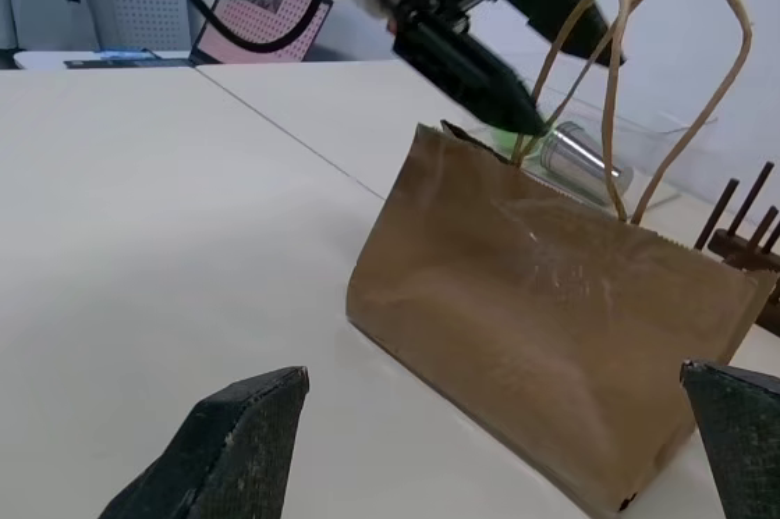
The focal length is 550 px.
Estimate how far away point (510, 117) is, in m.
0.26
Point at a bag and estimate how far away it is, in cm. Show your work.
Position in the image: (549, 315)
Opposite edges: (491, 432), (594, 208)
Span in pixels = √((594 - 491)² + (432 - 208)²) = 247 px
Physical span ≈ 12.5 cm
Distance from the camera = focal length · physical span / span in pixels = 550 · 12.5 / 247 = 27.8 cm
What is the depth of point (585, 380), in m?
0.26
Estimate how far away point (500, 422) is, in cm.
28.8
